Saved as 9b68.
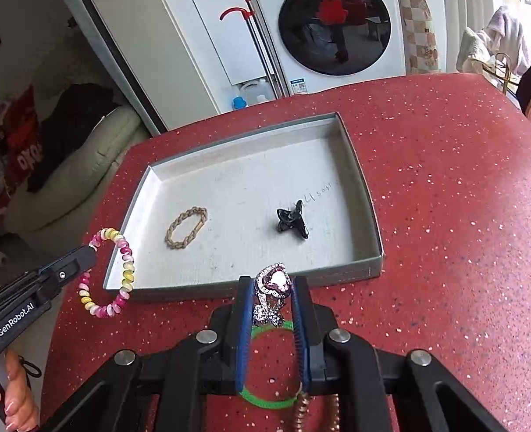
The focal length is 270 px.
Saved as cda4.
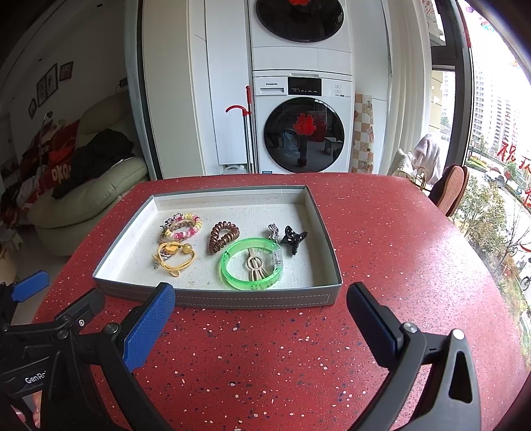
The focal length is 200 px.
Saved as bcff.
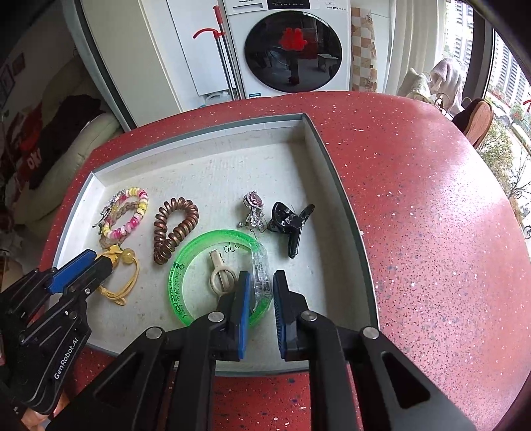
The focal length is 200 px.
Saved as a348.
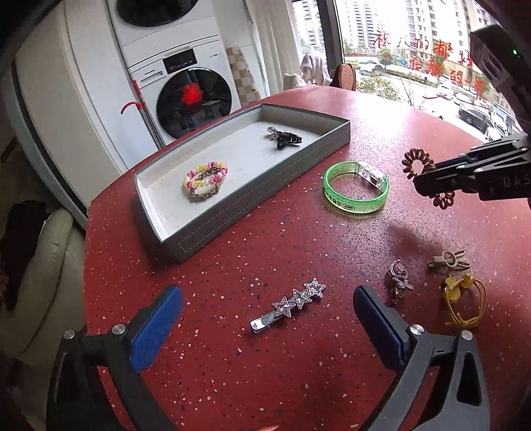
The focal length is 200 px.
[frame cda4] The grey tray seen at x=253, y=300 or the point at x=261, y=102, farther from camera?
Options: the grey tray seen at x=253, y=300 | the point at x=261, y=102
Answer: the point at x=261, y=102
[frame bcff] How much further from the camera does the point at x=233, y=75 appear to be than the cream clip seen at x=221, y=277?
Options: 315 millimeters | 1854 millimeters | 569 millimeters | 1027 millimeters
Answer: 569 millimeters
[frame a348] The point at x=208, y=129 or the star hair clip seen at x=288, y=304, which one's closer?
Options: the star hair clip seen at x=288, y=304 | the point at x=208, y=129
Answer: the star hair clip seen at x=288, y=304
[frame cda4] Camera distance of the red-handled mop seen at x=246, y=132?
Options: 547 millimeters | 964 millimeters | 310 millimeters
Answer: 964 millimeters
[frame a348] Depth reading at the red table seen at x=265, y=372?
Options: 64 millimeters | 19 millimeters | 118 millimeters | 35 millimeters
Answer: 118 millimeters
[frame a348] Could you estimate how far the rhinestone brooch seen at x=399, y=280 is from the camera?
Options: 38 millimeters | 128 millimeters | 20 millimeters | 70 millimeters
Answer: 128 millimeters
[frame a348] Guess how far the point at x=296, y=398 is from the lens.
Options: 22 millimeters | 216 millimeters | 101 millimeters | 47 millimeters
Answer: 101 millimeters
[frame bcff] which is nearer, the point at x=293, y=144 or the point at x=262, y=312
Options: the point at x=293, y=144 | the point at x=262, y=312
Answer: the point at x=262, y=312
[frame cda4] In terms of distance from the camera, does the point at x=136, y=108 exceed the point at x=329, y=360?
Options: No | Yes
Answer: Yes
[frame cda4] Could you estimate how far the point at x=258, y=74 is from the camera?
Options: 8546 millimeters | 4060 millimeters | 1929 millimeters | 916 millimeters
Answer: 916 millimeters
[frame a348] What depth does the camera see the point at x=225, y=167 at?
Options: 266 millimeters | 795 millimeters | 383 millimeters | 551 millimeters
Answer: 266 millimeters
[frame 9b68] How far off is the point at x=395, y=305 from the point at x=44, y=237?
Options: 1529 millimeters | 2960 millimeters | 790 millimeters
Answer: 1529 millimeters
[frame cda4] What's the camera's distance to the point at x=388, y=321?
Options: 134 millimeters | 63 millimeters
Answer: 63 millimeters
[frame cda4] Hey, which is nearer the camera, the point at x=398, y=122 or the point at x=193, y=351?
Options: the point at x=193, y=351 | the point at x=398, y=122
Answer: the point at x=193, y=351
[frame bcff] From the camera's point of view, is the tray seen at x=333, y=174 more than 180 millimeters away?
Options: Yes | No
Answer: No
